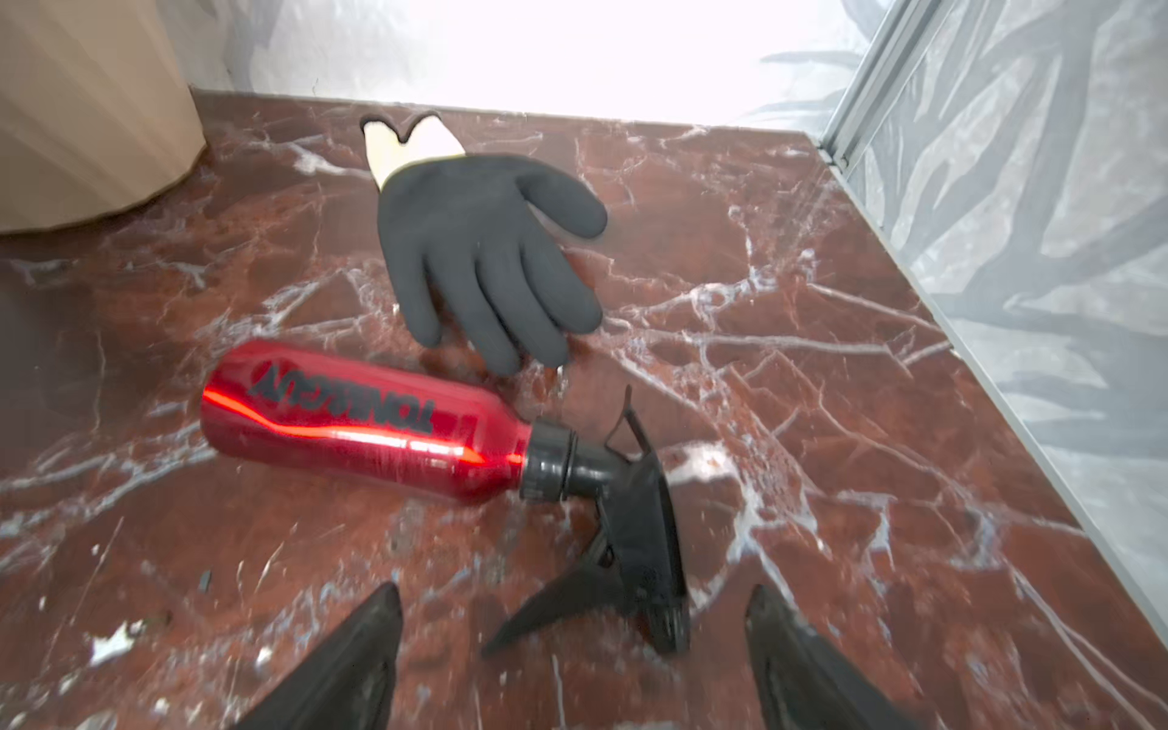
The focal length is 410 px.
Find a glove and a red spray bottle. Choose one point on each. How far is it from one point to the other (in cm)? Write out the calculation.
Glove: at (460, 232), depth ~ 23.2 cm
Red spray bottle: at (302, 409), depth ~ 15.1 cm
Gap across the image ~ 9.3 cm
Depth gap = 23.2 - 15.1 = 8.1 cm
Total distance = sqrt(gap across the image**2 + depth gap**2) = sqrt(9.3**2 + 8.1**2) = 12.3 cm
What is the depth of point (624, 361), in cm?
23.1
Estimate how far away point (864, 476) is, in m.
0.20
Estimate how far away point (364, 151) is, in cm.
32.9
